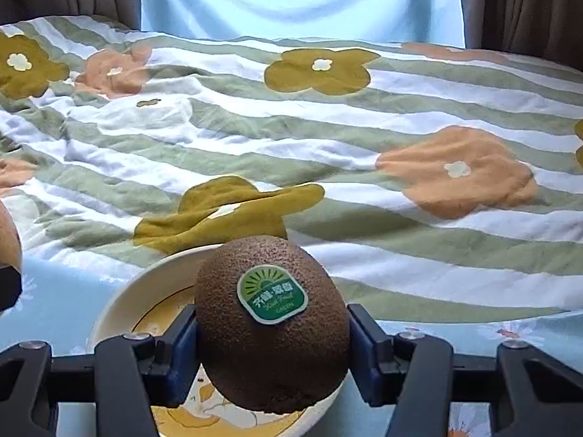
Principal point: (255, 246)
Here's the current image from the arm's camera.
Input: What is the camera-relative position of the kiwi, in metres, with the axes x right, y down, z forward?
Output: 0.004, 0.042, 0.116
